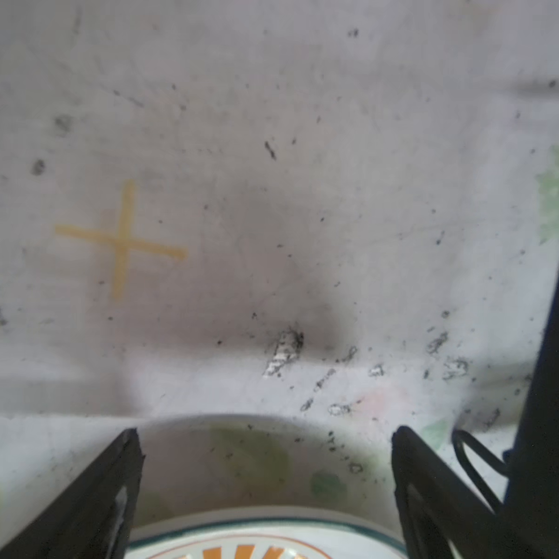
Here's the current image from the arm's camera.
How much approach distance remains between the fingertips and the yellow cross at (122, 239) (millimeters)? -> 19 millimeters.
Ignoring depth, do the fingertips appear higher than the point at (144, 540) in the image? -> Yes.
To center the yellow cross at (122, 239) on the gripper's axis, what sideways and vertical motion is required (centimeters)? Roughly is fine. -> Left: 4 centimeters; up: 6 centimeters.
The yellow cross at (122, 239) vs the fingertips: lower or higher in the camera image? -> Higher.
